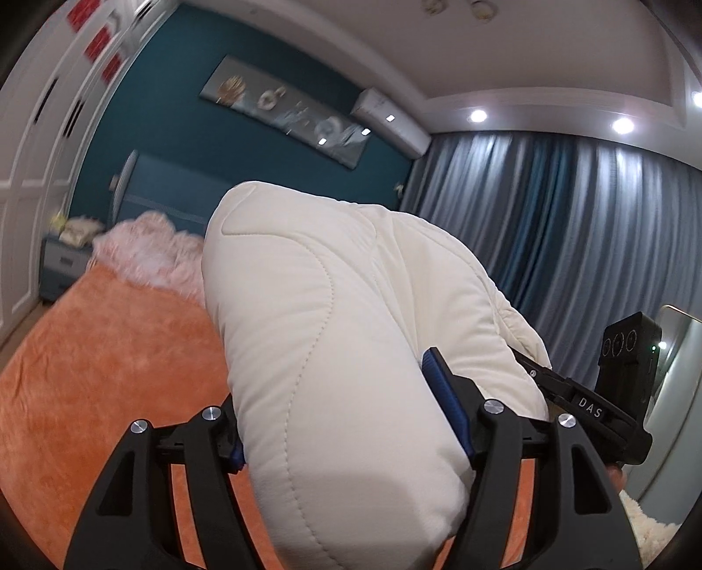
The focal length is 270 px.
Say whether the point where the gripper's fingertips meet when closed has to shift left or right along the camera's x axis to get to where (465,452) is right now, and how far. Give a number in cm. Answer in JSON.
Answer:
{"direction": "right", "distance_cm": 3.9}

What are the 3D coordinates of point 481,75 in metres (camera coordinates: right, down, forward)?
(0.969, -1.552, 1.360)

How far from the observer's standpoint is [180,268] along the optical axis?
3.878ft

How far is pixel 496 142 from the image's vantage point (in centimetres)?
183.3

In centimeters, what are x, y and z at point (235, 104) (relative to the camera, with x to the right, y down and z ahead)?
(-84.0, -135.2, 155.1)

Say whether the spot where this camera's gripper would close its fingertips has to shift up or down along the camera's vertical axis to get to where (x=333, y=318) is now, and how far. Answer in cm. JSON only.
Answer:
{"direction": "up", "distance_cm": 2.2}

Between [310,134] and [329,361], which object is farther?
[310,134]

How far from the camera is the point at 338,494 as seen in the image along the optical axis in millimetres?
60

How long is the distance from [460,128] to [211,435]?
2.76 metres

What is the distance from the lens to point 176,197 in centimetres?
142.4

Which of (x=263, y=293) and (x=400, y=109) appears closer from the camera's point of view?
(x=263, y=293)

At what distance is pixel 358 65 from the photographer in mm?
1711

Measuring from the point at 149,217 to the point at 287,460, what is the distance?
1.68 metres

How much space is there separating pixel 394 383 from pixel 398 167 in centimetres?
278.0

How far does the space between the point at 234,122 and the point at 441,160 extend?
1858 mm

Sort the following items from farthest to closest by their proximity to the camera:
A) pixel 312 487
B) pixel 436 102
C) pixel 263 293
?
pixel 436 102, pixel 263 293, pixel 312 487

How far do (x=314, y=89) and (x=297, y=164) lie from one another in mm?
717

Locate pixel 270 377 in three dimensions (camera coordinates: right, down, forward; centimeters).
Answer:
(-2.7, 3.1, 8.7)

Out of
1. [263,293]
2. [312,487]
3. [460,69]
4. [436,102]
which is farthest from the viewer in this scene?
[436,102]

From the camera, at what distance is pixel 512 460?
0.05 meters

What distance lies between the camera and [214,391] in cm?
64.5

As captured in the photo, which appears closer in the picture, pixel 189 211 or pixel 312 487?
pixel 312 487

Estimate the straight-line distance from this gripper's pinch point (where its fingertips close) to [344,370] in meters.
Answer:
0.04

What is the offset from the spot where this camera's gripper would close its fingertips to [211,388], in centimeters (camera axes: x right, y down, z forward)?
(-38.5, 25.0, 52.0)

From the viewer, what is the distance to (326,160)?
2.09m

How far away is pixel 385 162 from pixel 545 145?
1.50 metres

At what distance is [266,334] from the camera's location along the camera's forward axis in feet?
0.32
